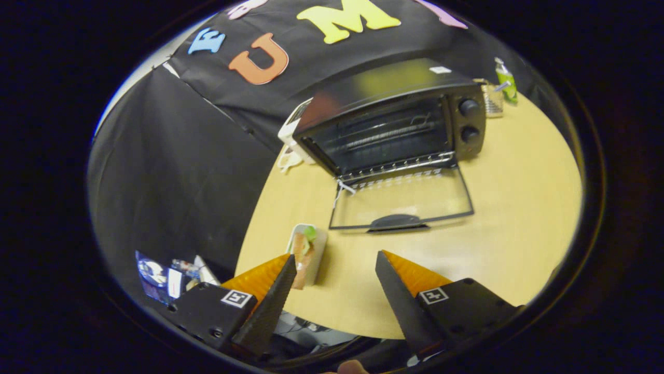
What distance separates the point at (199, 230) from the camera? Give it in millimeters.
Approximately 749 millimeters.
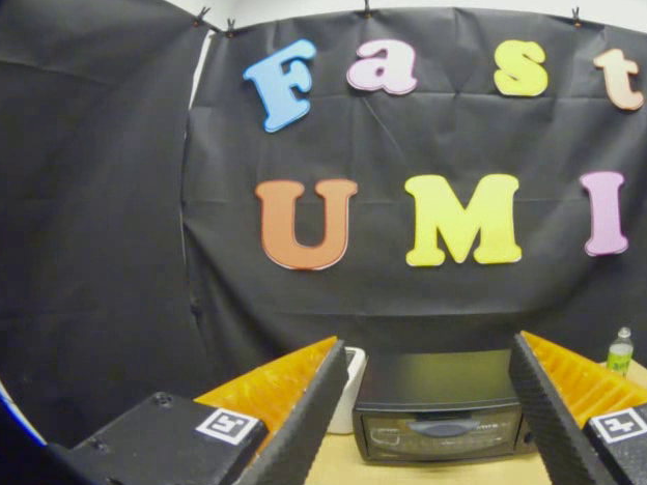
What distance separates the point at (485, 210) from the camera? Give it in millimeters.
Approximately 888 millimeters.
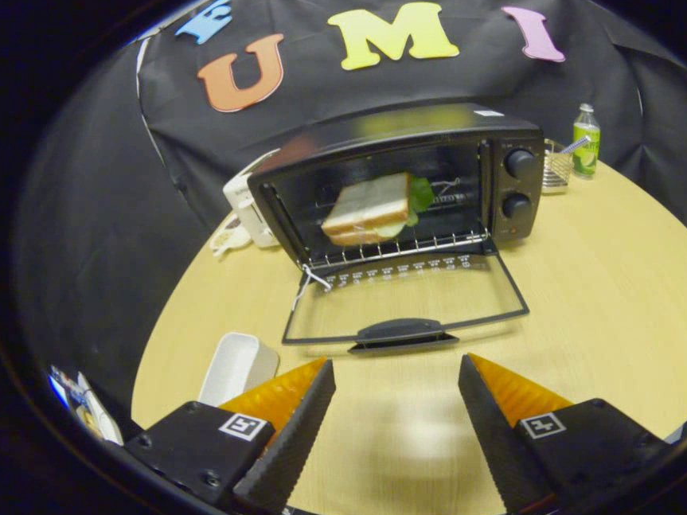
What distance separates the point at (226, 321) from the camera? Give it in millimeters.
Approximately 350 millimeters.
